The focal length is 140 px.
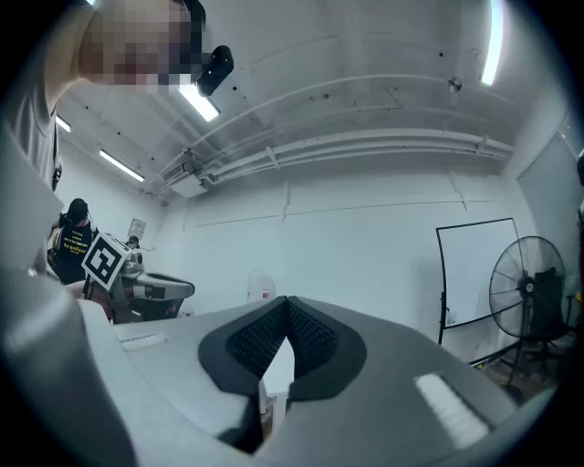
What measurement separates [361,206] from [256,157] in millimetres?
1423

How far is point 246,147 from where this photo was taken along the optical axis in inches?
84.84

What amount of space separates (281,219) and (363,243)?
1.06 metres

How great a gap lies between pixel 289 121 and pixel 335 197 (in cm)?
140.8

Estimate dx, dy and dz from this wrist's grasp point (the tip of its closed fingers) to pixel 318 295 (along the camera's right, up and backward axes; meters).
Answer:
(0.289, -0.629, -1.248)

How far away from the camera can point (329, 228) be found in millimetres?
1562

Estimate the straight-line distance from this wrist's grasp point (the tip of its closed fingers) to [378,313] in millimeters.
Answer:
1490

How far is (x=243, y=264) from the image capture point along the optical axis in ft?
5.96

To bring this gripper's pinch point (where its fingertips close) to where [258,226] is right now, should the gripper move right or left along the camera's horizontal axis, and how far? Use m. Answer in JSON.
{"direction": "left", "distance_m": 0.468}

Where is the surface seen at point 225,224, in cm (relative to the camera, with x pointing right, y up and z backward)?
(-111.8, 10.5, -220.1)

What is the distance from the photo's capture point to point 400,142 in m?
1.12

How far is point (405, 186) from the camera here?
1386 millimetres

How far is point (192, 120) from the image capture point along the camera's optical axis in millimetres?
1566

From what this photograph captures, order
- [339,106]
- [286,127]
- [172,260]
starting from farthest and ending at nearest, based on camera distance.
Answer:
[172,260] → [286,127] → [339,106]

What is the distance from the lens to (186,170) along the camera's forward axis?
200.4 centimetres

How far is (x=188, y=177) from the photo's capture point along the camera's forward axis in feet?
6.88

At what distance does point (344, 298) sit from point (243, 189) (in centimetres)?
228.0

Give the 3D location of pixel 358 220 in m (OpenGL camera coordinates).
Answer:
(0.748, 0.122, -1.472)

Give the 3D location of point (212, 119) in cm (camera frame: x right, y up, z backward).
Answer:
(-84.9, 119.3, -110.5)

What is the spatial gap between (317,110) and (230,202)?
6.769ft

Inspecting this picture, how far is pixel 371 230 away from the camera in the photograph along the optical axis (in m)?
1.38

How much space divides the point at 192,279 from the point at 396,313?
9.832 ft

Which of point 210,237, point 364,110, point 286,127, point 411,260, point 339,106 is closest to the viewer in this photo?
point 411,260

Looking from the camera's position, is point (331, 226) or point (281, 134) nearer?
point (331, 226)

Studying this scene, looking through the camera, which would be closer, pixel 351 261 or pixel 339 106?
pixel 351 261

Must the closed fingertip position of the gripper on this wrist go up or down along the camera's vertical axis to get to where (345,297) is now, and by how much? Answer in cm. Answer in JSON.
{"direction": "down", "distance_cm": 61.8}

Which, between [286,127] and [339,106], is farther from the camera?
[286,127]
